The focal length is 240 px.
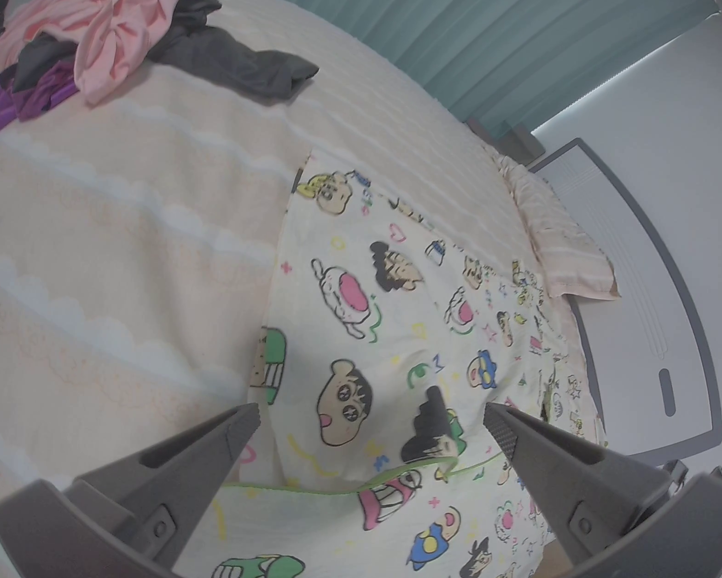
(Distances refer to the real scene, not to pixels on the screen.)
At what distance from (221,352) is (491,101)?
1.750 metres

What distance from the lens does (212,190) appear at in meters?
0.136

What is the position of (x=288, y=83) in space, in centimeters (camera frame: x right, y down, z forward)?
(-7.6, -21.0, 19.3)

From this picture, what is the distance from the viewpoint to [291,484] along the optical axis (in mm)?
92

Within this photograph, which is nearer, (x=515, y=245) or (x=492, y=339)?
(x=492, y=339)

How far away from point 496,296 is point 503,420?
0.260m

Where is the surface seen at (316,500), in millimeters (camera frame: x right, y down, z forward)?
(-23, 104, 92)

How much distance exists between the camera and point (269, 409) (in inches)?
4.12

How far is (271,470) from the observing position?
0.299 feet

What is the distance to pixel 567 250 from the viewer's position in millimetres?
576

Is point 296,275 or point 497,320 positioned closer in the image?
point 296,275

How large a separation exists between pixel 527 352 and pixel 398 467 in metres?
0.287

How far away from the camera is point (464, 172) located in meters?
0.496

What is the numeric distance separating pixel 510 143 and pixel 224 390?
1751mm

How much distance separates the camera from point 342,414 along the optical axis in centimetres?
12.2

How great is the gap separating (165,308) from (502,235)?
0.545 metres

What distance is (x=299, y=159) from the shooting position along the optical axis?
19.1 centimetres

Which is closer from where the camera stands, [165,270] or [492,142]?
[165,270]

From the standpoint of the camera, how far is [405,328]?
0.177m

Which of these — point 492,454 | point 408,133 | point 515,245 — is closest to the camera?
point 492,454

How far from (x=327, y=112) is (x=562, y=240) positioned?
75.9 centimetres

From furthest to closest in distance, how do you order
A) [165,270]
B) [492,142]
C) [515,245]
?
[492,142], [515,245], [165,270]

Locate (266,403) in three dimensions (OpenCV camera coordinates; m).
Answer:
(-0.046, 0.055, 0.105)
